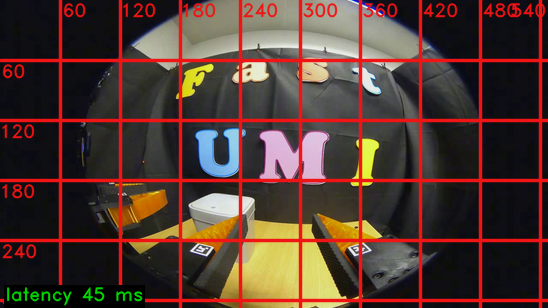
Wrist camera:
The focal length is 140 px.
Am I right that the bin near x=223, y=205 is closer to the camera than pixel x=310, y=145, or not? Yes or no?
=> yes
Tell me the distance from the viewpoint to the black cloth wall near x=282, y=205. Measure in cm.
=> 75.7
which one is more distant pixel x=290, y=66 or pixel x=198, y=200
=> pixel x=290, y=66
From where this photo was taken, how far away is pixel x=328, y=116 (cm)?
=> 65.1
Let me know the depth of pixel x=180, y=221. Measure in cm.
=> 71.4
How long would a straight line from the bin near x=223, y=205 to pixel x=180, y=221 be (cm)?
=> 68.7
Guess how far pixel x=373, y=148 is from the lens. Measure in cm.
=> 62.9
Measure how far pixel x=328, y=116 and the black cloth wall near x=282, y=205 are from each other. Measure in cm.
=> 61.8
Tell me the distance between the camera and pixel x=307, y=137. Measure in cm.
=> 66.8
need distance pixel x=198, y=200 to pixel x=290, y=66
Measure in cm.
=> 93.3
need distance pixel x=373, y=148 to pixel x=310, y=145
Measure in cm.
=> 38.0
